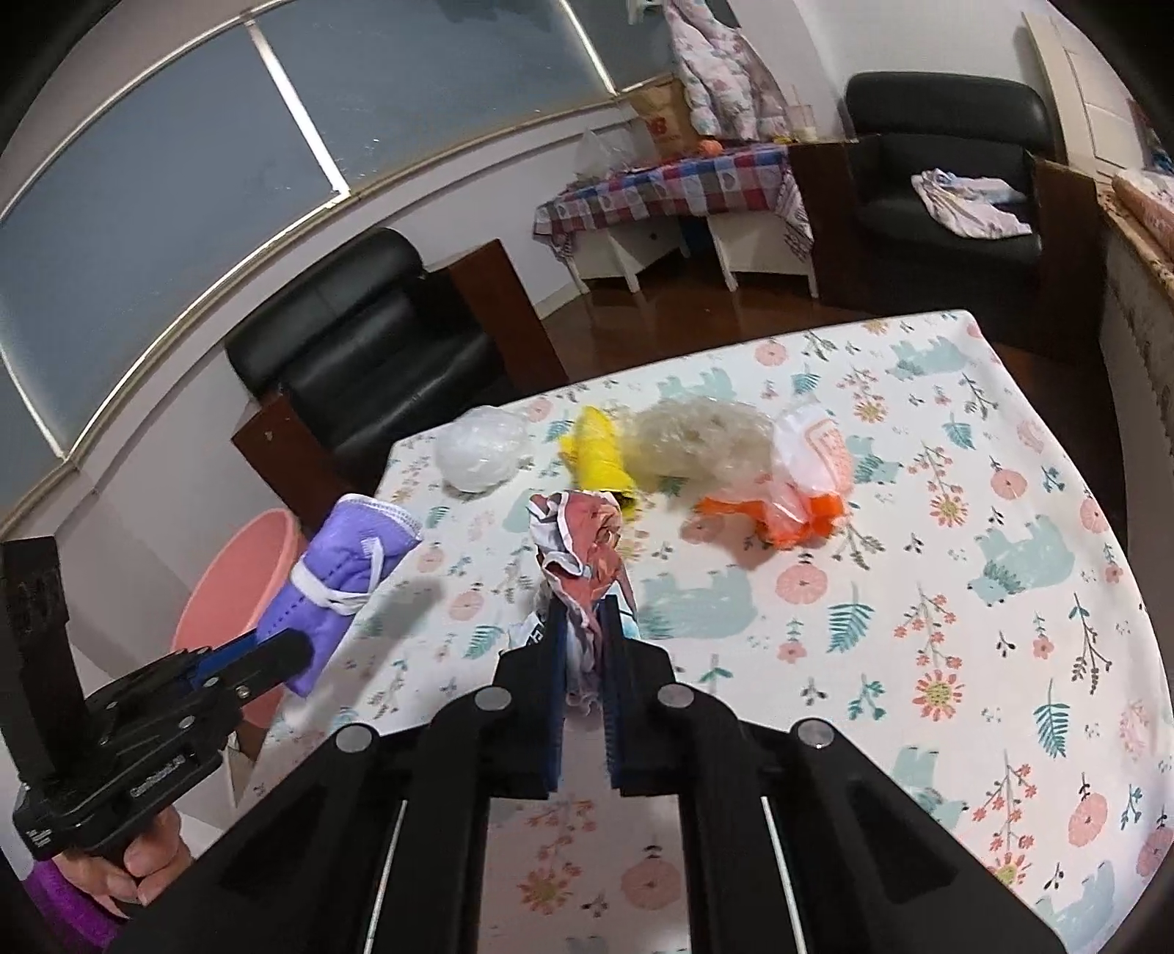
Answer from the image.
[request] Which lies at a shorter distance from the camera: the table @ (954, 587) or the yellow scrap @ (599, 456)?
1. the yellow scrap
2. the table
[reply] 2.
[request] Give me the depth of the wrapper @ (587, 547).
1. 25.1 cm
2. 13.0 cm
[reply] 2.
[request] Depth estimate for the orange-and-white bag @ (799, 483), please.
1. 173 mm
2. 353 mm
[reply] 1.
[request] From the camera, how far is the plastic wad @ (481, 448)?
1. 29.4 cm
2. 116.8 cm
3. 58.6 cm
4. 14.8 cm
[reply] 1.
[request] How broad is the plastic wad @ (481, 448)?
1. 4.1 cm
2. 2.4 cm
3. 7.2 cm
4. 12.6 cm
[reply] 3.
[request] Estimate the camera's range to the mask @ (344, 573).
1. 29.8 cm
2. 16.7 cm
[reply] 2.
